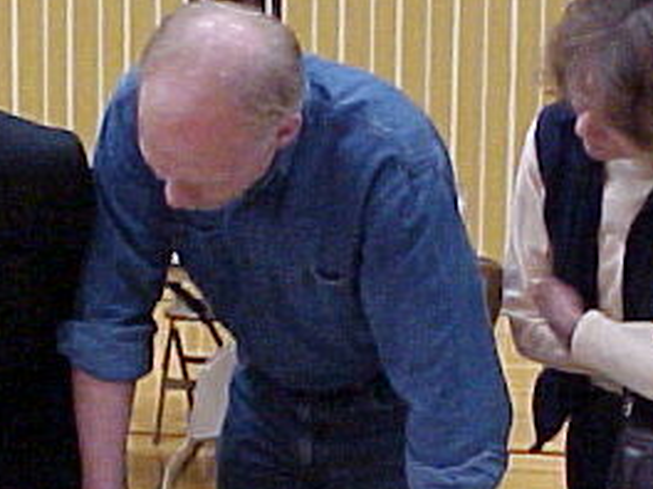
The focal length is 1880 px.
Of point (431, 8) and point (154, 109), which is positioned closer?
point (154, 109)

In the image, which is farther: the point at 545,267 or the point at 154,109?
the point at 545,267

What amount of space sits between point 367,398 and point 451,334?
34 cm

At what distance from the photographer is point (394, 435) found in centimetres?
252

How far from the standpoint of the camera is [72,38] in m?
8.06

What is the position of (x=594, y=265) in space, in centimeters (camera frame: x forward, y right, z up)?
(248, 35, -3)

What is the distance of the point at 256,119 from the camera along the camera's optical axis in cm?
203

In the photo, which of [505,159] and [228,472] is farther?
[505,159]

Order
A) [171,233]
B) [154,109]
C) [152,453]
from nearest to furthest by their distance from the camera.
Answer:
[154,109], [171,233], [152,453]

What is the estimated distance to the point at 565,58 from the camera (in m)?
2.36

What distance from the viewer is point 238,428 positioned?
263 centimetres

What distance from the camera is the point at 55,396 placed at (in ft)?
8.35

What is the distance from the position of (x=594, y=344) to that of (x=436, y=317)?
0.88ft

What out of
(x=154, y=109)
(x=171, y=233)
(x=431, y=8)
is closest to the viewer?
(x=154, y=109)

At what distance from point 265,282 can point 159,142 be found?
1.17ft

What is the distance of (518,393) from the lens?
6.58 m

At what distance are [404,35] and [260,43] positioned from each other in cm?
583

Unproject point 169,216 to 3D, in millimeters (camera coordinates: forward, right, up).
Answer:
(2349, -196, 35)

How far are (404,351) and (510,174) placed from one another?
5683 millimetres

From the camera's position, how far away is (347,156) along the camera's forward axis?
2211mm

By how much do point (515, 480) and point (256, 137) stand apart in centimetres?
360

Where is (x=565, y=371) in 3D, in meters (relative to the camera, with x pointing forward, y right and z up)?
(2.57, 0.33, -0.17)

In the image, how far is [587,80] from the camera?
230 centimetres
